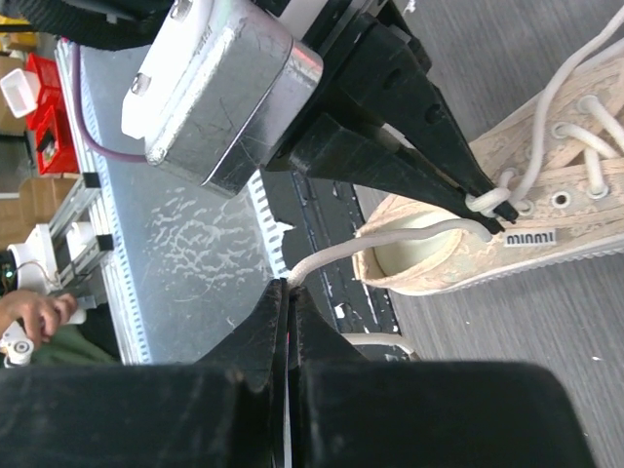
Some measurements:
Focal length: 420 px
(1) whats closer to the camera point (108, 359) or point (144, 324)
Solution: point (144, 324)
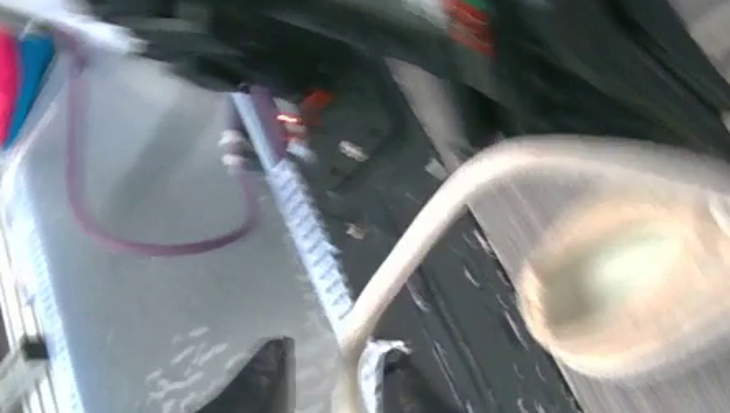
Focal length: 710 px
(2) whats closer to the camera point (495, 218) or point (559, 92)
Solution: point (559, 92)
